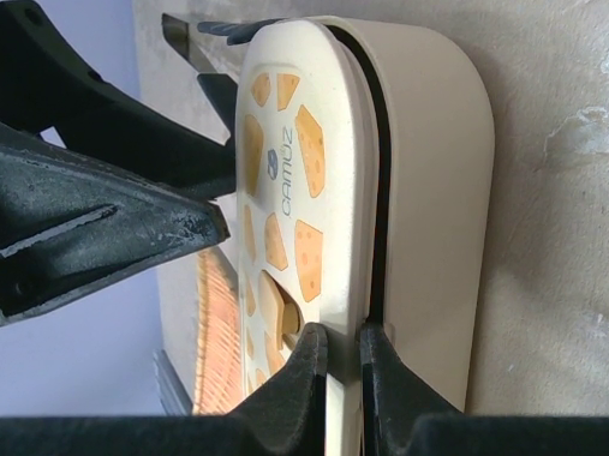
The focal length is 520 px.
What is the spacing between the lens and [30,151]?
0.167m

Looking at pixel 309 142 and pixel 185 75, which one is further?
pixel 185 75

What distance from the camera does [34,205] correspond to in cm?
17.7

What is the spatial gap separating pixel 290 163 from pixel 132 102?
10.0 cm

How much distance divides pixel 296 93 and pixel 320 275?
53mm

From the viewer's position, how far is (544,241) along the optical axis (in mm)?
145

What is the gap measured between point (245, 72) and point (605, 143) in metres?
0.120

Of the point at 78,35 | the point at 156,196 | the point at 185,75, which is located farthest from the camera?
the point at 78,35

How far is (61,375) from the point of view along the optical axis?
68.4 cm

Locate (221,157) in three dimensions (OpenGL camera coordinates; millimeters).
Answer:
(-34, 29, -226)

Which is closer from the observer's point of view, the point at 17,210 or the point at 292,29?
the point at 292,29

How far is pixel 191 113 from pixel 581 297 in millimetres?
356

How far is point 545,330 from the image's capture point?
0.485 feet

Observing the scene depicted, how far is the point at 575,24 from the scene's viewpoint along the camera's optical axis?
0.128 metres

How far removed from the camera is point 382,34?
141mm

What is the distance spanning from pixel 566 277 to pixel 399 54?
77 millimetres

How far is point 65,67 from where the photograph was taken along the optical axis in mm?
221

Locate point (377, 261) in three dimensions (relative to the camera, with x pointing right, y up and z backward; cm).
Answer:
(1.9, -0.9, -13.6)

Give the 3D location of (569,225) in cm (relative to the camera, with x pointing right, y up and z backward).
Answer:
(7.3, 0.1, -13.7)

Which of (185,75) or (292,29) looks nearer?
(292,29)

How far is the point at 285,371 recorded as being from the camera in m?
0.100

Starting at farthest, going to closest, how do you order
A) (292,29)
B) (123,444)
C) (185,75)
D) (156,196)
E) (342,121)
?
(185,75)
(156,196)
(292,29)
(342,121)
(123,444)
